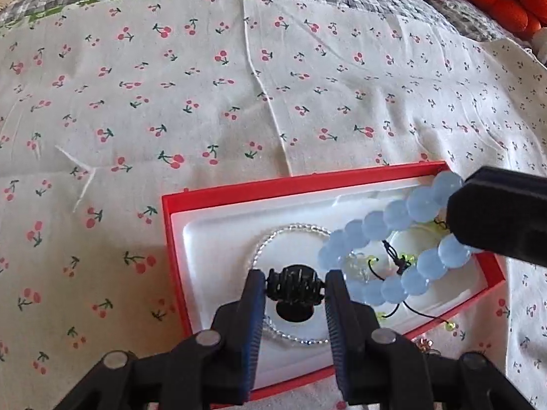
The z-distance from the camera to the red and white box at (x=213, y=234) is 14.3 centimetres.
